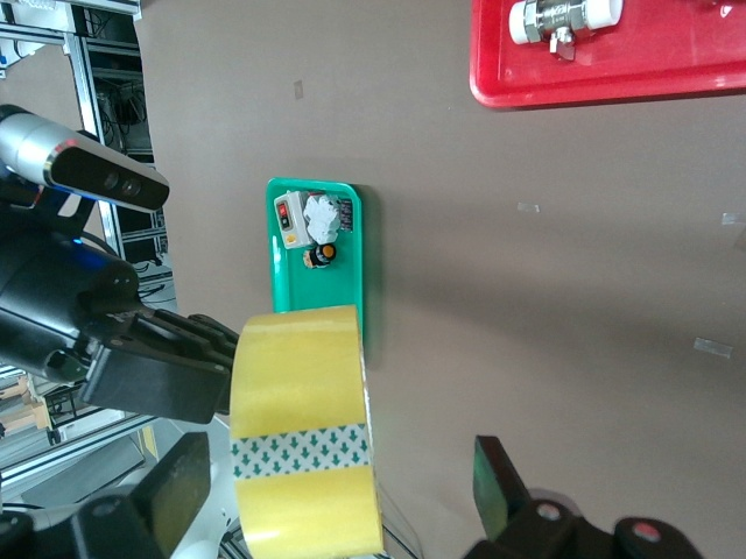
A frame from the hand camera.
* **the tape at <305, 430> left or right of hand:** left
* **the tape at <305, 430> up/down offset (gripper frame):** 0.2 inches up
